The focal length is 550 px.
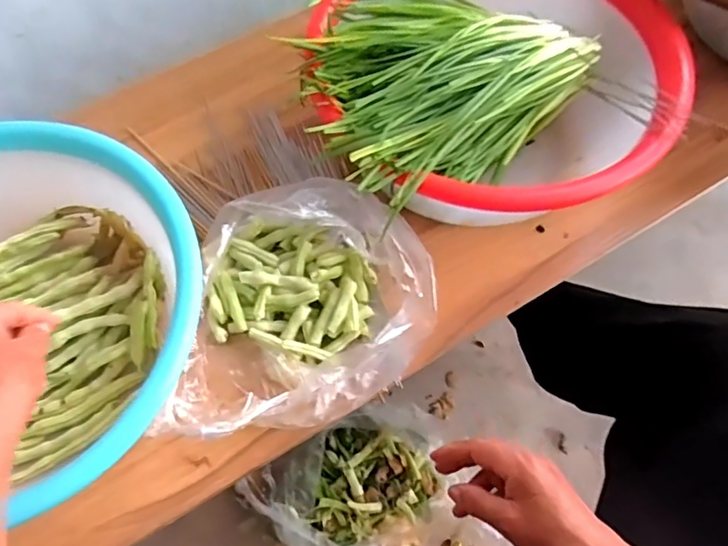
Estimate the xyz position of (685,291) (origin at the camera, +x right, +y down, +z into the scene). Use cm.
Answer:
(47.4, 3.1, 88.6)

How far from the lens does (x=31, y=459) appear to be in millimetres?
445

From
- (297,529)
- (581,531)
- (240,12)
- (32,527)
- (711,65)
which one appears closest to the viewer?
(581,531)

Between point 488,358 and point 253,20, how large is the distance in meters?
0.695

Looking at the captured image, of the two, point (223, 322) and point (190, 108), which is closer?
point (223, 322)

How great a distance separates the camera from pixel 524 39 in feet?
1.956

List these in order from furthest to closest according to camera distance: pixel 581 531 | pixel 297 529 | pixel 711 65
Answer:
pixel 711 65, pixel 297 529, pixel 581 531

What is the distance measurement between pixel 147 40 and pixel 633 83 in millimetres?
709

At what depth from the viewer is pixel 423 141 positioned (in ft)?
1.641

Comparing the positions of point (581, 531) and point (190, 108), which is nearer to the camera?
point (581, 531)

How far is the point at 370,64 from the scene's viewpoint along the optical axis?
1.832ft

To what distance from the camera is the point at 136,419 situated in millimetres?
394

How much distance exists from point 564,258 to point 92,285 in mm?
505

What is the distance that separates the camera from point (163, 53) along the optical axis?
910mm

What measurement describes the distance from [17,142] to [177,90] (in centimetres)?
26.5

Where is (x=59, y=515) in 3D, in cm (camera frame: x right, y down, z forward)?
(-26.8, 21.3, 43.6)

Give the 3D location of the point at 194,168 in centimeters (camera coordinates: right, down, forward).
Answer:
(-19.9, -12.2, 62.8)

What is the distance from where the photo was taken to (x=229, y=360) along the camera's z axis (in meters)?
0.518

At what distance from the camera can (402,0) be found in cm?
62.7

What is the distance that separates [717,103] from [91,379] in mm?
764

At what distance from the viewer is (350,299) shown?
0.526m

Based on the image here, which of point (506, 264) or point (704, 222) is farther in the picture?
point (704, 222)

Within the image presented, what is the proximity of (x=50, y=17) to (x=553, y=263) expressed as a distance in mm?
767
